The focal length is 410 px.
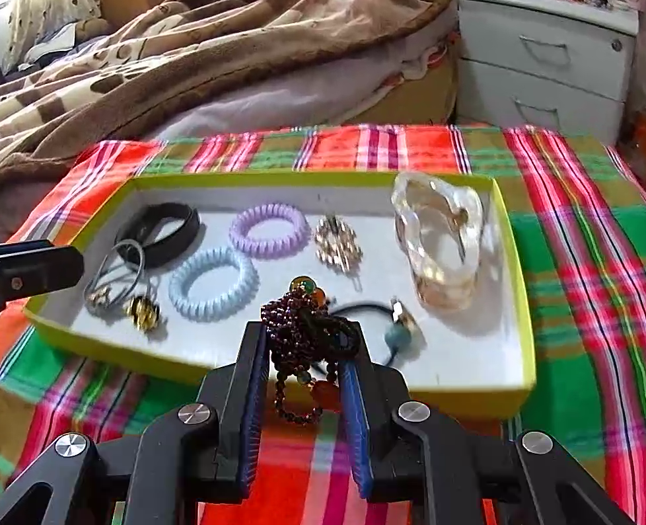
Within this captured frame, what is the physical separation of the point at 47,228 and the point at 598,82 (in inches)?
35.41

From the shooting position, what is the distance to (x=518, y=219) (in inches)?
10.32

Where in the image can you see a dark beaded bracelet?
[302,324]

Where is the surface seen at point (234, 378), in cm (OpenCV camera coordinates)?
(-2.1, 2.8, 9.4)

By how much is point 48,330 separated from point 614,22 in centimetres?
89.8

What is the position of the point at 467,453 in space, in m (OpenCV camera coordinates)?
(0.028, 0.036, 0.067)

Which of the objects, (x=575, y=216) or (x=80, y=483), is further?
(x=575, y=216)

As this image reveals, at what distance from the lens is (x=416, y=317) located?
0.21 metres

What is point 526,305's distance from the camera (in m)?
0.17

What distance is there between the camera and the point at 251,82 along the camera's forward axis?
56.1cm

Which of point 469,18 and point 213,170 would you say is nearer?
point 213,170

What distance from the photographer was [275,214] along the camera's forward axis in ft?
0.94

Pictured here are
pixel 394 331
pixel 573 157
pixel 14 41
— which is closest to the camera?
pixel 394 331

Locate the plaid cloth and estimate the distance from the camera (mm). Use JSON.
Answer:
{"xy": [632, 285], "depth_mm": 201}

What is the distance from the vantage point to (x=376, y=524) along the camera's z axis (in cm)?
14.2

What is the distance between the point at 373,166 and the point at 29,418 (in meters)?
0.30

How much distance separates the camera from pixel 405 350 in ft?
0.65

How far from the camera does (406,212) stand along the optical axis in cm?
22.3

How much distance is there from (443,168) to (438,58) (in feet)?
2.11
